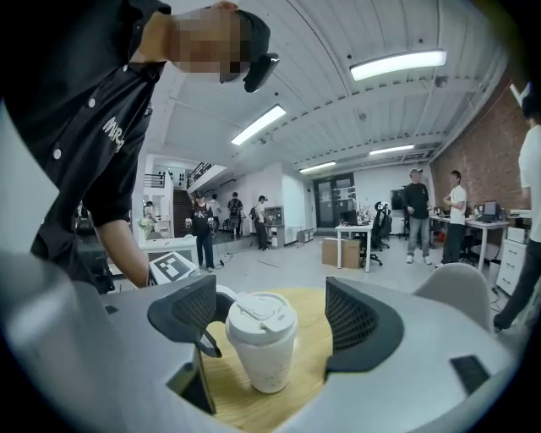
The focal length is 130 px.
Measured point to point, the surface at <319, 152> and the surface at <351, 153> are 96 cm apart.
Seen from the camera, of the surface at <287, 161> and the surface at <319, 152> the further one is the surface at <287, 161>.
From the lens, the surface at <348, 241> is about 205 cm away.
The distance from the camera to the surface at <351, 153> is 325 cm.
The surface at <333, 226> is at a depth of 501 cm.
